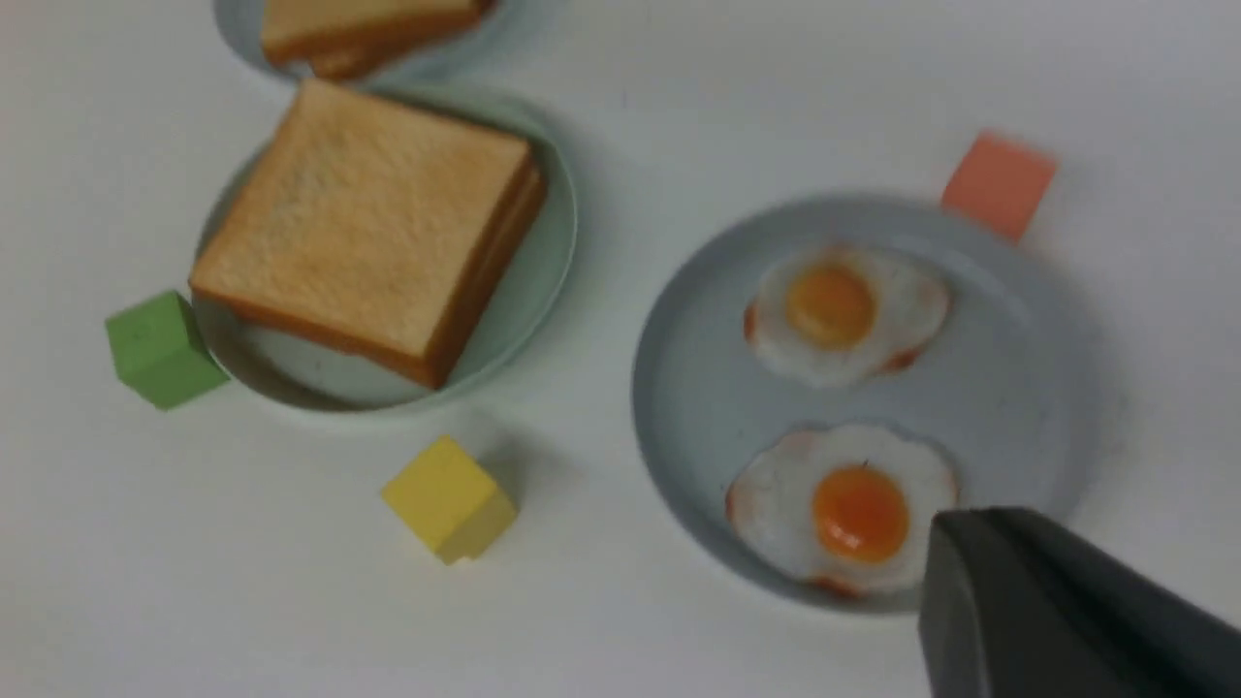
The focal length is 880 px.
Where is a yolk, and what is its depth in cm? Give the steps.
Position in the image: (859, 510)
Opposite edges: (850, 467), (871, 562)
Size in pixels = √((871 − 850)² + (562 − 467)²) = 97 px
True size ≈ 3.8 cm
Depth = focal length × true size / size in pixels = 880 × 3.8 / 97 = 34.5 cm
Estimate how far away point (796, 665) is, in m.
0.33
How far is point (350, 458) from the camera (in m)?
0.39
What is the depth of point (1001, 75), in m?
0.45
